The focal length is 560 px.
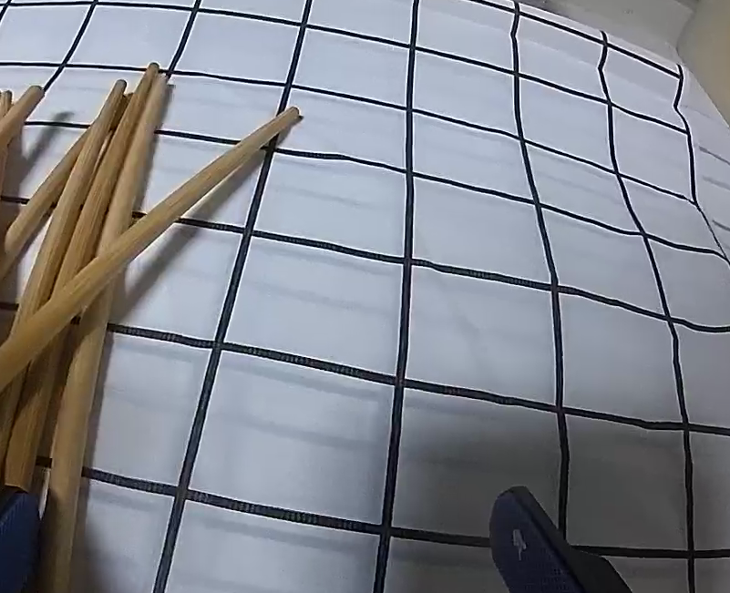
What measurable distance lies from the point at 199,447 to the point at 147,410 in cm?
1.6

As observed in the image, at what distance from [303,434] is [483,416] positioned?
48mm

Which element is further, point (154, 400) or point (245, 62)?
point (245, 62)

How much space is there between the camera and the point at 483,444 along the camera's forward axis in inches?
5.41

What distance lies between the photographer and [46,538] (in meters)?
0.097

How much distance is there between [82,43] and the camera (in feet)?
0.658

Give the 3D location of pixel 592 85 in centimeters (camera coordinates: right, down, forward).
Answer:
(11.1, -10.1, 23.9)

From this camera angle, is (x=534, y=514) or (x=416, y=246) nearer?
(x=534, y=514)

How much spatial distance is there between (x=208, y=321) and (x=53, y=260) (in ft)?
0.153

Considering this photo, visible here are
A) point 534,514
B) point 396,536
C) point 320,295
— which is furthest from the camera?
point 320,295

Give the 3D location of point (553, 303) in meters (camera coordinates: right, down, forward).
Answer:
(0.059, 0.001, 0.167)

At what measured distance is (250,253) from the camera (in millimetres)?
155

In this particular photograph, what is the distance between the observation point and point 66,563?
0.097 m

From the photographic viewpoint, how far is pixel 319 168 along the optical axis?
18.1 cm

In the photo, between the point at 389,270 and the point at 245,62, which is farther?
the point at 245,62

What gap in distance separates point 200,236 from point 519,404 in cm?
10.1

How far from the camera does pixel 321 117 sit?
198 mm

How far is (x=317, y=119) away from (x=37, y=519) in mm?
158

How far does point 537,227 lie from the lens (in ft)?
0.610

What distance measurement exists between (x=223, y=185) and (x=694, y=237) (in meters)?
0.186

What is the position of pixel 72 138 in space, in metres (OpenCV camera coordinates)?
(-0.098, -0.057, 0.170)

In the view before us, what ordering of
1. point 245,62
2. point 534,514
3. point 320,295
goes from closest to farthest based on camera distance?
point 534,514 → point 320,295 → point 245,62

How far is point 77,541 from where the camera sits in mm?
101
